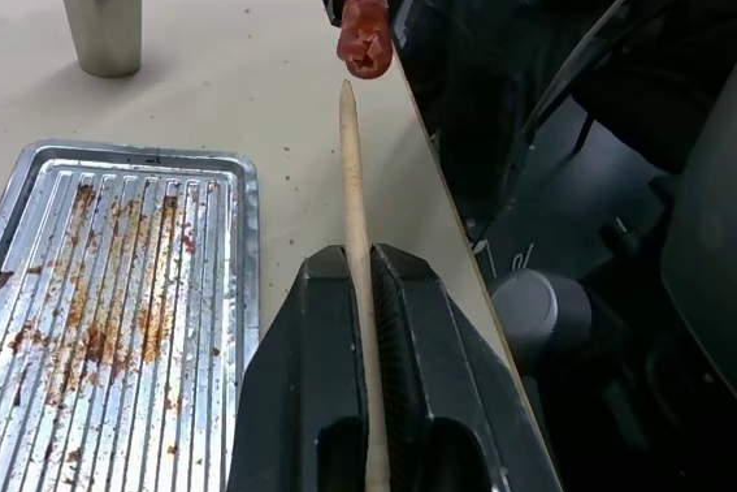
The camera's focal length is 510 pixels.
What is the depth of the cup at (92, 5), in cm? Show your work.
True size ≈ 5.1 cm
Opposite edges: (65, 5), (141, 5)
Size in the image = 141 − 65 = 76 px
Distance = focal length × true size / size in the image = 510 × 5.1 / 76 = 34.2 cm
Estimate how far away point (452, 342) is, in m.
0.067
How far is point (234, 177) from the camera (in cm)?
32.6
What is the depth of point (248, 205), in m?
0.308
